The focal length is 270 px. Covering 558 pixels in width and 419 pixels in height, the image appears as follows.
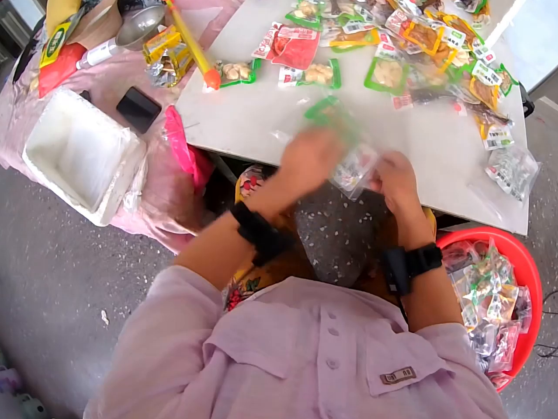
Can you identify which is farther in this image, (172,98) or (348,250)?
(348,250)

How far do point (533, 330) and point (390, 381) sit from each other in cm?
91.6

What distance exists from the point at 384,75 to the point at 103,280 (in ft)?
4.174

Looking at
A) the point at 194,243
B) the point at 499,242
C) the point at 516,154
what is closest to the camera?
the point at 194,243

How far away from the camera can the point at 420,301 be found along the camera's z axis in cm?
32.3

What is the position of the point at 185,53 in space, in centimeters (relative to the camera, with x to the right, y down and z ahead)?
(-25.3, -38.0, 56.1)

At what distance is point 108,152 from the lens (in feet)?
1.674

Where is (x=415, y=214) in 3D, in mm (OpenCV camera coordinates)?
(191, 8, 343)

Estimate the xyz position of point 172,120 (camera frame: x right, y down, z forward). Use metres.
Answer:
(-0.227, -0.178, 0.506)

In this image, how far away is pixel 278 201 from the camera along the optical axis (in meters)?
0.362

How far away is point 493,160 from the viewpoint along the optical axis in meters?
0.409

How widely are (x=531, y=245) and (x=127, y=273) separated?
1.762m

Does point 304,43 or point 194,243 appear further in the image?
point 304,43

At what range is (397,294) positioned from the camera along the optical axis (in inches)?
13.42

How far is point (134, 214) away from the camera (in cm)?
52.8

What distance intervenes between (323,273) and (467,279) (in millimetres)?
471

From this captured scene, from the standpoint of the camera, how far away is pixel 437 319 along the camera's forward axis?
1.018ft

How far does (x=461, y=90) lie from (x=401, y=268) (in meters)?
0.408

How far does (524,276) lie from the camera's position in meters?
0.623

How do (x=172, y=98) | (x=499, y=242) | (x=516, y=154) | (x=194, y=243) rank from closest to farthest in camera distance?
(x=194, y=243)
(x=516, y=154)
(x=172, y=98)
(x=499, y=242)

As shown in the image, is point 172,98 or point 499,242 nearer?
point 172,98

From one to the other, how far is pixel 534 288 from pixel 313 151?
0.951 m

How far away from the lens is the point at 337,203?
2.960 feet
